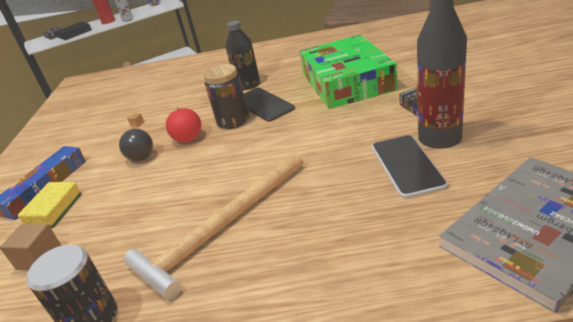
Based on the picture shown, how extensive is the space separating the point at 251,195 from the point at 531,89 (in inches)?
23.68

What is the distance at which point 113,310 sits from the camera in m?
0.624

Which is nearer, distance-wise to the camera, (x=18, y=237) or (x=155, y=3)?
(x=18, y=237)

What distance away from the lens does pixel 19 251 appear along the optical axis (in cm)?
71.2

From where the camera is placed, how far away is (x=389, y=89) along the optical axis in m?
1.007

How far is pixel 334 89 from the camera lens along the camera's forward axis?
975mm

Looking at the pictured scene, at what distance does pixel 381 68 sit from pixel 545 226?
48.4 cm

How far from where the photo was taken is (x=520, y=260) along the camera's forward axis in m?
0.568

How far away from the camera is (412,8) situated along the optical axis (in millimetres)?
1949

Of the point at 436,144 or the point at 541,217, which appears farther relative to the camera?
the point at 436,144

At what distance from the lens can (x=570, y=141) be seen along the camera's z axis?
771 mm

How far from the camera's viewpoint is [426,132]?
0.813m

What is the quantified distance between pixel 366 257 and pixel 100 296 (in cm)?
35.5

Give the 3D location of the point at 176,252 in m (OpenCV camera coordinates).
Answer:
(-0.162, 0.134, 0.683)

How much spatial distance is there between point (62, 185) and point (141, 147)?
15.8 centimetres

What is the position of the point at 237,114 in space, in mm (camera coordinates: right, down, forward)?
(-103, -98, 982)

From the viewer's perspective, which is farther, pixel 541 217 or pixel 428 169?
pixel 428 169

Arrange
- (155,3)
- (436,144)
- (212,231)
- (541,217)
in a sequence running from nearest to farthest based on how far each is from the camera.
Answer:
1. (541,217)
2. (212,231)
3. (436,144)
4. (155,3)

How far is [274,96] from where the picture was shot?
3.528 feet

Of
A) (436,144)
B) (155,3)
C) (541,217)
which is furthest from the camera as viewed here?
(155,3)

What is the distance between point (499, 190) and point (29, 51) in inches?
81.89

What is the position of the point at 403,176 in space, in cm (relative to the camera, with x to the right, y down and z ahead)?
(19.1, 2.5, 75.8)

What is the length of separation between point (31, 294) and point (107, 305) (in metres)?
0.169
